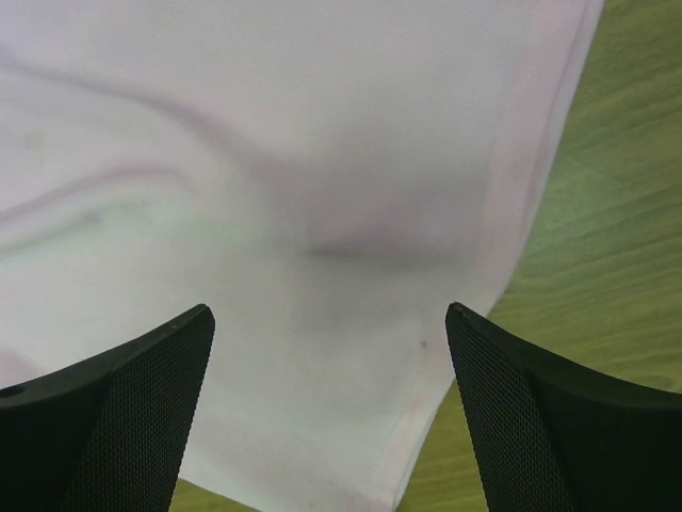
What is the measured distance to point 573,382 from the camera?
78mm

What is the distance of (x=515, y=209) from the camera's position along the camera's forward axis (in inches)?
6.92

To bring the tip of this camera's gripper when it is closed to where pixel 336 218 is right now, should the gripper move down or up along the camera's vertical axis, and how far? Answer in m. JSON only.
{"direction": "up", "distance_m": 0.038}

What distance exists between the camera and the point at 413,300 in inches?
7.68

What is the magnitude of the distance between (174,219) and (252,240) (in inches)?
1.53

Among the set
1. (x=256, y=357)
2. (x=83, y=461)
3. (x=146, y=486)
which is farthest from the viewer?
(x=256, y=357)

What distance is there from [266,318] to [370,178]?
86 millimetres

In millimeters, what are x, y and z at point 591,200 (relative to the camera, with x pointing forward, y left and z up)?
(171, -102, 24)

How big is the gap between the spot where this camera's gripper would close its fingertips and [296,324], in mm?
63

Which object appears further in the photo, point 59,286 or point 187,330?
point 59,286

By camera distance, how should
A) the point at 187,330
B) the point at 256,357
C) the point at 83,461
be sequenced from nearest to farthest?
1. the point at 83,461
2. the point at 187,330
3. the point at 256,357

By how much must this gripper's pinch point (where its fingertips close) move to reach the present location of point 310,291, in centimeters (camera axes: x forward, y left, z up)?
(5.2, 1.0, 0.4)

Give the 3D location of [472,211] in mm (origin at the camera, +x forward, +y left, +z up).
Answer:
(178, -55, 20)

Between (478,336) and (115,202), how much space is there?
0.176 m

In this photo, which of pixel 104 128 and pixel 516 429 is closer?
pixel 516 429

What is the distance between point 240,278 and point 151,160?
68 mm

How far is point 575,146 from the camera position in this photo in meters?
0.165

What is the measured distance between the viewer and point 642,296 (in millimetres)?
180

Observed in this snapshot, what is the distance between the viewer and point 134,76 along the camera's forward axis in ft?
0.587

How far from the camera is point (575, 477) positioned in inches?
2.62

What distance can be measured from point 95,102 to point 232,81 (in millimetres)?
66

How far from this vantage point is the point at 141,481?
9.7 centimetres

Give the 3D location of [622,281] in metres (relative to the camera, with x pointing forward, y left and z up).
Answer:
(0.180, -0.121, -0.010)

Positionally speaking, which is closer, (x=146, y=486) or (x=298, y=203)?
(x=146, y=486)

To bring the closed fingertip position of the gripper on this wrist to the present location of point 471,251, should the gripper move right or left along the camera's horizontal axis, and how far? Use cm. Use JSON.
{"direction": "right", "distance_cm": 6.2}

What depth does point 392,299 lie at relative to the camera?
0.196m

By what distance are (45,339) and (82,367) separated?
0.578 ft
